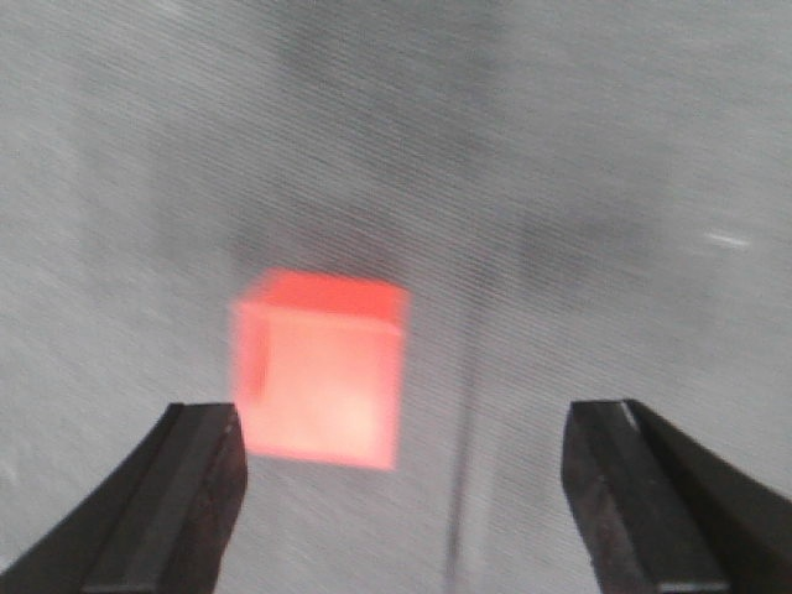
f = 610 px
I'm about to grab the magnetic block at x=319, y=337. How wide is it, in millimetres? The width across the magnetic block at x=319, y=337 works out to 44 mm.
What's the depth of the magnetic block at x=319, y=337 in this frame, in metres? Seen from the camera, the magnetic block at x=319, y=337 lies at a depth of 0.140 m.
